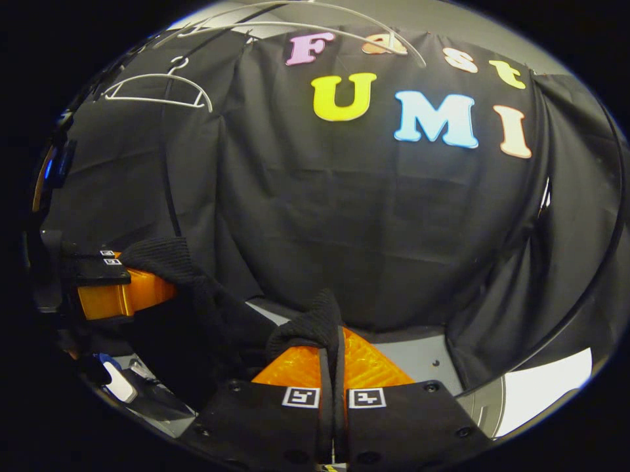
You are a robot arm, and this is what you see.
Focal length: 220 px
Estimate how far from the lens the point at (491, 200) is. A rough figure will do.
From where the picture was taken, the point at (491, 200) is about 25 in away.
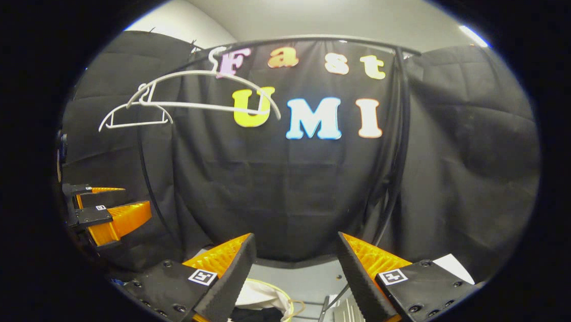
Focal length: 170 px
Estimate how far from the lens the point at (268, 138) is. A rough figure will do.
From where the picture was taken, the point at (268, 138) is about 41 in away.
